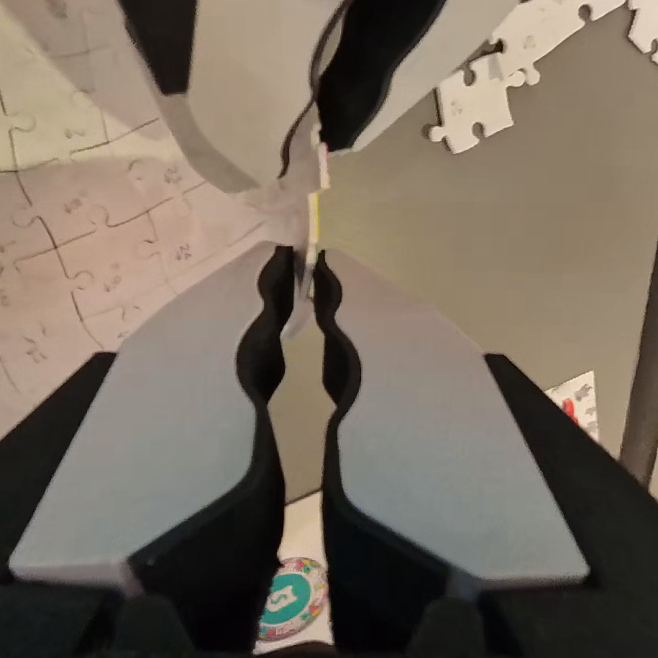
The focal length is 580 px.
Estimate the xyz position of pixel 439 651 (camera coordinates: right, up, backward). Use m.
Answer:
(0.010, -0.031, -0.058)

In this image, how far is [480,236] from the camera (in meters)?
0.233

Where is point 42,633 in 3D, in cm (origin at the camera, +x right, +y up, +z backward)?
(-2.9, -3.0, -5.8)

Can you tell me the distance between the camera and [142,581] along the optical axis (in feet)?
0.207

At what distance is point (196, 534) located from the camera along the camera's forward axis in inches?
2.63

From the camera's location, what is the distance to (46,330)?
6.41 inches

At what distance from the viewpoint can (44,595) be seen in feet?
0.200

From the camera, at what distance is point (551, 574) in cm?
6.6

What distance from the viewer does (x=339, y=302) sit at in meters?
0.106

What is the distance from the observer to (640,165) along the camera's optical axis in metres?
0.247

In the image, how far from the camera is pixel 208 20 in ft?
0.222
